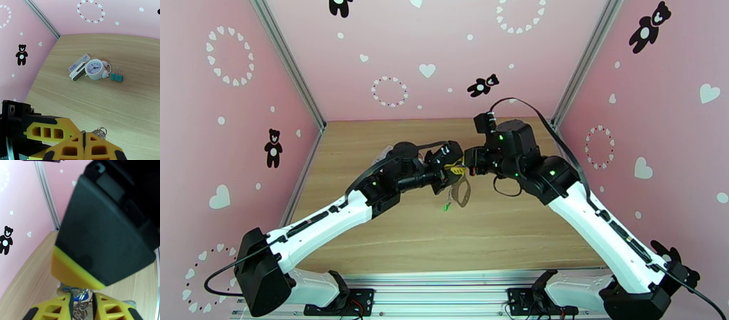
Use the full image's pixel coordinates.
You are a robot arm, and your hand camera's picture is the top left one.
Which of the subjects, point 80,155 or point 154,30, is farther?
point 154,30

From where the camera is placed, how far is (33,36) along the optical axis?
0.703m

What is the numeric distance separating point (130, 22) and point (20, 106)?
0.575 m

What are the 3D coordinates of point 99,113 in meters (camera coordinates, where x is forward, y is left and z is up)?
(0.421, -0.075, -0.130)

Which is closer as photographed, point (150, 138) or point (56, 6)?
point (150, 138)

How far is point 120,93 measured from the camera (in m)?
0.417

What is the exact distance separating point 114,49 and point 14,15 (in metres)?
0.682

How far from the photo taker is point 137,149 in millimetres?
283

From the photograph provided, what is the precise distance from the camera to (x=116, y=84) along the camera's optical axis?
443 millimetres

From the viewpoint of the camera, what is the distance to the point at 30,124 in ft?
0.316

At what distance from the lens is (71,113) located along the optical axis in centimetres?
47.5

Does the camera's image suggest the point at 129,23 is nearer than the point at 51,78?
Yes

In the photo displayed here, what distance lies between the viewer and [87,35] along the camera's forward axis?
2.237 feet

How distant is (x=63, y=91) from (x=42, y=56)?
40.3 centimetres

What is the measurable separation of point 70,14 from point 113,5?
29.0cm

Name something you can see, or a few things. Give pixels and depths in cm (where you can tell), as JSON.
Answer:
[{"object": "clear case", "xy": [76, 64]}, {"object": "white clock", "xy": [95, 68], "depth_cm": 49.0}, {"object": "teal binder clip", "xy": [116, 76], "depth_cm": 44.3}]

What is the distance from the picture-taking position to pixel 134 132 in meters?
0.321

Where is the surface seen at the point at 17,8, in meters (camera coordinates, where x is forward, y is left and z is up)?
(0.530, 0.439, 0.494)
